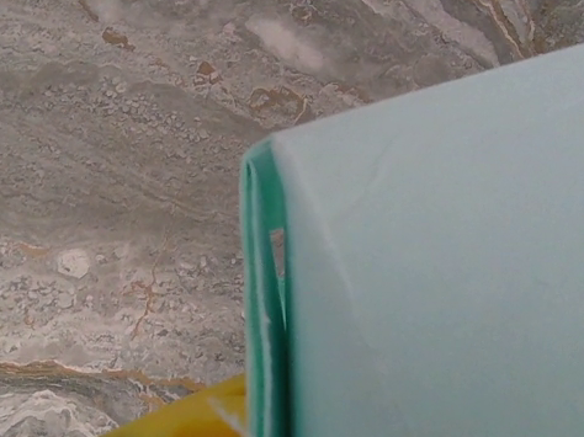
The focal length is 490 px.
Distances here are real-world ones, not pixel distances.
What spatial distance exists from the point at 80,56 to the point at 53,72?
11 mm

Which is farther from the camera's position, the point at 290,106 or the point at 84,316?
the point at 290,106

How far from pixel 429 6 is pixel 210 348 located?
167mm

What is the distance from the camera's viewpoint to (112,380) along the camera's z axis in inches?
6.68

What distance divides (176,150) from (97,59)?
4.3cm

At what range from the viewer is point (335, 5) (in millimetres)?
196

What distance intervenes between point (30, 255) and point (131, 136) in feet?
0.178

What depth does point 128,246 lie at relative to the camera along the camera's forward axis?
0.173m

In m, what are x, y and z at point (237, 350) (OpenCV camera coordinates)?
(-0.020, 0.049, 0.180)

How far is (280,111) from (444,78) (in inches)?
2.90

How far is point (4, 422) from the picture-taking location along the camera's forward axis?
16.1 cm

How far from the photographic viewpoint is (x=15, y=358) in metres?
0.163

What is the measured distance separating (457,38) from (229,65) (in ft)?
0.328

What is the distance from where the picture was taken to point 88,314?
0.554 feet

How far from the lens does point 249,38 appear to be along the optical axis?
18.7 cm

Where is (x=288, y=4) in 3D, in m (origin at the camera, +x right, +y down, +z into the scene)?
(-0.001, -0.085, 0.191)

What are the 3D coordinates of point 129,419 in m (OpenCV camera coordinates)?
(-0.057, 0.071, 0.170)

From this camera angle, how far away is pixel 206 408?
73mm

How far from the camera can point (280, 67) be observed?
0.620ft
